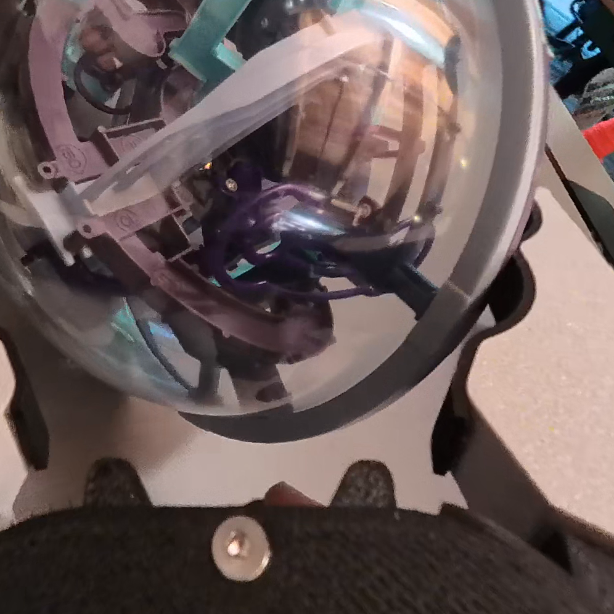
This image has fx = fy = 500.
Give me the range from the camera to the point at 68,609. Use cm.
About 5.0 centimetres.
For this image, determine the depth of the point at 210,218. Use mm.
It's about 94 millimetres away.
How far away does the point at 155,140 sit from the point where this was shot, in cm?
About 8.9 centimetres from the camera.
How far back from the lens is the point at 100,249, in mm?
Close to 96 millimetres.
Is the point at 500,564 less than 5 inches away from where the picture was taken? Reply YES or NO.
YES
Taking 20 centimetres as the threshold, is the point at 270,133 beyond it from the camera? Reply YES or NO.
NO
